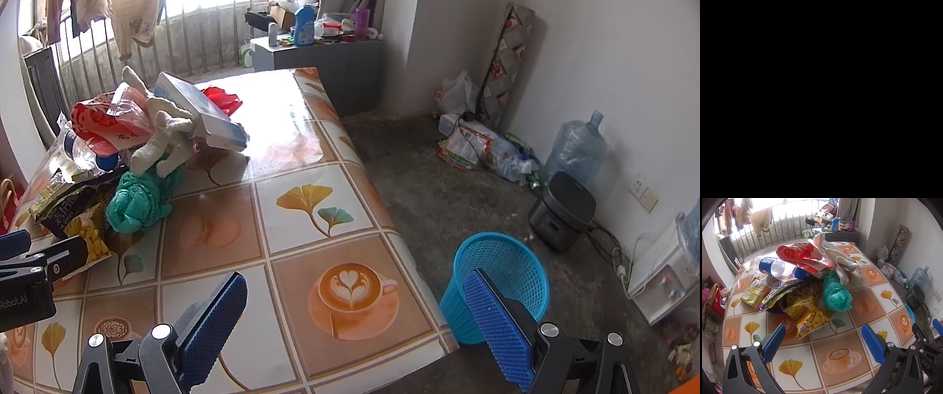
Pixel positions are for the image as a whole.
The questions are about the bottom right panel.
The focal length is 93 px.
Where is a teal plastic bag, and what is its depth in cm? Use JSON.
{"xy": [835, 296], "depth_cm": 17.1}
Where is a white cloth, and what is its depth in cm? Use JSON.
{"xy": [837, 258], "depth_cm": 20.6}
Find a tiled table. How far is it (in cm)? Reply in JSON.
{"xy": [843, 357], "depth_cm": 14.7}
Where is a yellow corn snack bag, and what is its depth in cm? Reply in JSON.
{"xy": [809, 321], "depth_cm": 16.2}
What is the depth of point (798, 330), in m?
0.157
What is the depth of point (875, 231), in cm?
88.8
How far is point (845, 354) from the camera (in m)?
0.150
